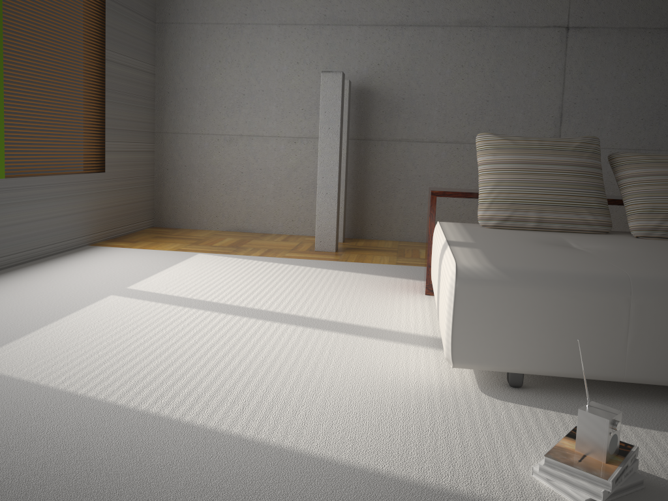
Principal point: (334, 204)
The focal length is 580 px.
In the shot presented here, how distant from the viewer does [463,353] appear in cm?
233

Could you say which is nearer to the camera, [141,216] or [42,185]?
[42,185]

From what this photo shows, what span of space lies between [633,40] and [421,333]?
4.44 metres

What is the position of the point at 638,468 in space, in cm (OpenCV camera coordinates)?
(95, 83, 181)

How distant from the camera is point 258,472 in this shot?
1.71 metres

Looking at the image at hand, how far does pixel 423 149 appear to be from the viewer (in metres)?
6.21

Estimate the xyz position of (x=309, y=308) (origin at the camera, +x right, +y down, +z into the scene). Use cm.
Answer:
(-15, 63, 350)

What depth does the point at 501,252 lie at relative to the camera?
8.75ft

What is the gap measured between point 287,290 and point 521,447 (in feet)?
7.28

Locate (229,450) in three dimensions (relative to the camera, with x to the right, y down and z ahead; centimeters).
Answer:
(-33, 78, 182)

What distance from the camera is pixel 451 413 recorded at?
2.14 metres

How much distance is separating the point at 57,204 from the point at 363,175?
120 inches

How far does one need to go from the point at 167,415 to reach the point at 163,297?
64.7 inches

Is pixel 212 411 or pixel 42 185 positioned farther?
pixel 42 185

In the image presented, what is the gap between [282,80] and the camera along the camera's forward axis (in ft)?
20.8

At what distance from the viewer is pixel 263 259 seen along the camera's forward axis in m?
4.99

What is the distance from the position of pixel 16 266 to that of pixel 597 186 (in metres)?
4.13

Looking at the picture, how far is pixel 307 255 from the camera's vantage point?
5.25m

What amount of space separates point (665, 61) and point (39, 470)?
6303 millimetres

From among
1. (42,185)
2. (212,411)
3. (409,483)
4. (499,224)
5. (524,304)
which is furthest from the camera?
(42,185)

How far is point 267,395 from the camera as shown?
7.35ft

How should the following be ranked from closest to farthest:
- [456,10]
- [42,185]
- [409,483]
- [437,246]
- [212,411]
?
[409,483] < [212,411] < [437,246] < [42,185] < [456,10]

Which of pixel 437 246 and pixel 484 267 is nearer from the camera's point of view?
pixel 484 267
